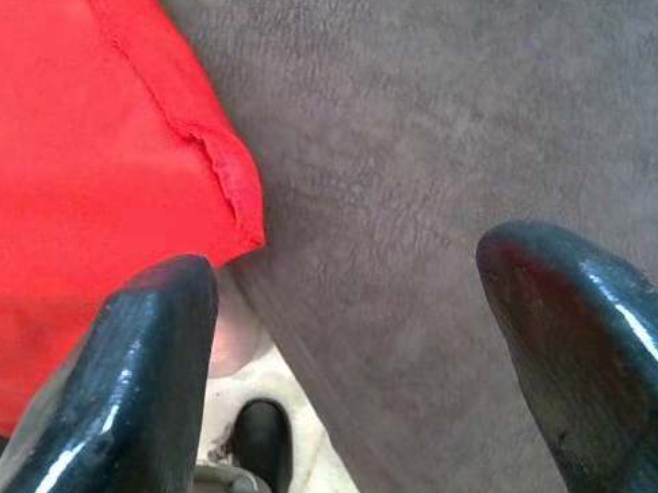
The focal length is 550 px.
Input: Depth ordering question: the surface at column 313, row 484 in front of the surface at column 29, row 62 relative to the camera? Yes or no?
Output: No
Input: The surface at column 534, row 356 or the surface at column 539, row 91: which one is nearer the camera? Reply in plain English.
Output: the surface at column 534, row 356
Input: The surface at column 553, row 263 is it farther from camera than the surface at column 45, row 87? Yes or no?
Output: No
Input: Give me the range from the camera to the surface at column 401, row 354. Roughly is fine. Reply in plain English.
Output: 22 cm or so.
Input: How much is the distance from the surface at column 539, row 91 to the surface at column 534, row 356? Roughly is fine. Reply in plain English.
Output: That's roughly 16 cm.
